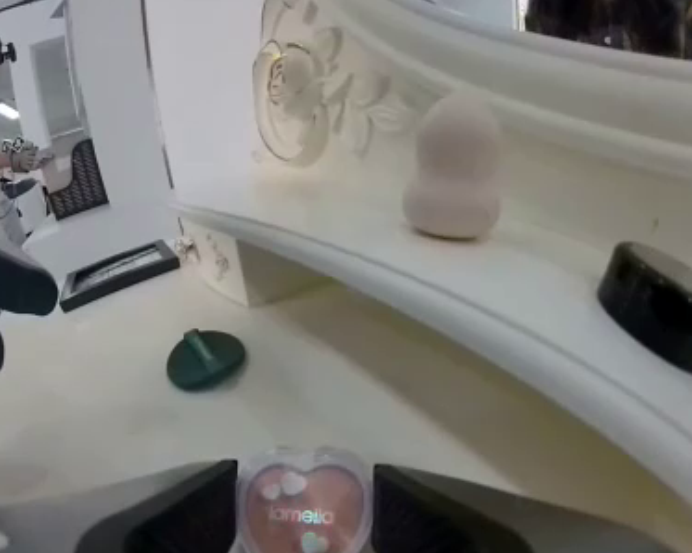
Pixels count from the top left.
(1) What's the range from the camera to the pink makeup sponge seen at (455, 171)? No need to be exact.
Solution: roughly 11 cm
(2) From the camera, how far is pixel (353, 531)? No need to be exact.
Solution: roughly 7 cm
(3) Can you tell how far the pink heart-shaped compact seen at (305, 516) is from the camera? No need to be exact.
Solution: roughly 8 cm
(4) How far into the scene is the dark green round lid seen at (205, 357), counting from the camera? No need to be exact.
Solution: roughly 16 cm
(5) Where along the depth axis is pixel (336, 321), counting from the camera? No need to be exact.
Solution: roughly 22 cm
(6) Identify the one closer to the camera: pixel (256, 533) or pixel (444, 349).
Solution: pixel (256, 533)
(7) What's the z-distance of pixel (238, 368) from the camera? No need to be exact.
Solution: roughly 17 cm
(8) how far away is pixel (167, 123) from the camera in this shot
No need to be exact.
Solution: roughly 81 cm
